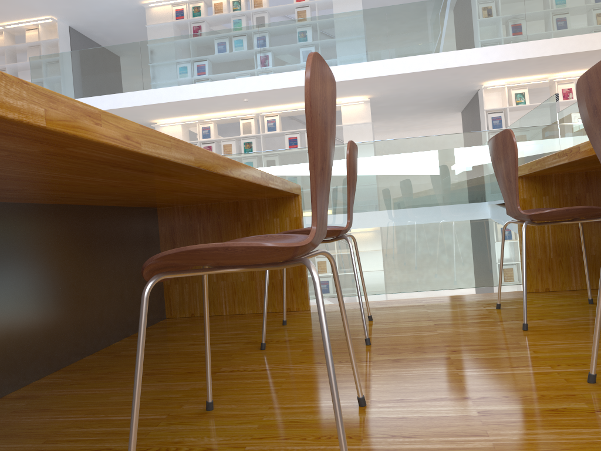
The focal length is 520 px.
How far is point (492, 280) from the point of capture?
2.56 m

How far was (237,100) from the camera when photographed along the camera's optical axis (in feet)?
25.7

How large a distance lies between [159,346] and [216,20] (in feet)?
26.2

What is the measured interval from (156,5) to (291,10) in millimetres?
2306

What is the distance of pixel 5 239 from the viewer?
154 centimetres

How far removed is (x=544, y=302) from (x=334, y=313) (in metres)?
0.90

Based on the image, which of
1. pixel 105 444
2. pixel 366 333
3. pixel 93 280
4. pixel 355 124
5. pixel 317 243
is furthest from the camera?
pixel 355 124

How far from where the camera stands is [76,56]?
794cm

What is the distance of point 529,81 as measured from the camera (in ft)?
25.7

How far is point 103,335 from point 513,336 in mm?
1497

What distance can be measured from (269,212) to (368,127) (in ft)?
20.3

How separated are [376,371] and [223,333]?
87 centimetres

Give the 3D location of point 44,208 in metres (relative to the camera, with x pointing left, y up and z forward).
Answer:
(0.85, 0.06, 1.73)

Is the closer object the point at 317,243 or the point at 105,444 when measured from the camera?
the point at 317,243

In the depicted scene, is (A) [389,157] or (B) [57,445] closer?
(B) [57,445]

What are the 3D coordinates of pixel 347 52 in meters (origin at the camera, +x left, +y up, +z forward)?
(-0.66, 2.43, 7.31)

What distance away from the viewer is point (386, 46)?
7231mm

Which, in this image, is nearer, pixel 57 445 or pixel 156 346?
pixel 57 445

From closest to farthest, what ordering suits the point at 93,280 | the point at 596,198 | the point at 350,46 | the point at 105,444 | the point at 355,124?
the point at 105,444 < the point at 93,280 < the point at 596,198 < the point at 350,46 < the point at 355,124

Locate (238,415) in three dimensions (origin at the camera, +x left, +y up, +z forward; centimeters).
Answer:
(14, -43, 118)

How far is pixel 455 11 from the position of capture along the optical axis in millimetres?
7082

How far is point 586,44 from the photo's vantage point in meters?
6.74

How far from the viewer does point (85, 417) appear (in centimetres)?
125
